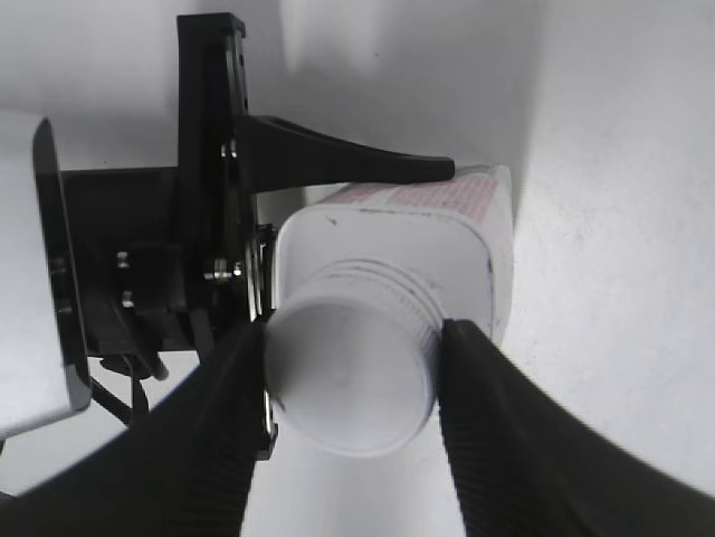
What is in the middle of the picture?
It is a white plastic bottle with a round white cap.
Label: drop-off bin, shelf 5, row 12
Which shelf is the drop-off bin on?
Shelf 5
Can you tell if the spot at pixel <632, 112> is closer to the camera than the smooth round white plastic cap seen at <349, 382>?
No.
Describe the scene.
A white container with a round lid lies on a pale, plain surface, with some reddish print along its side. Black gripper fingers reach in around it from the bottom edge, and a black mechanical hand with a white body is at the left.
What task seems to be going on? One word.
Grasping
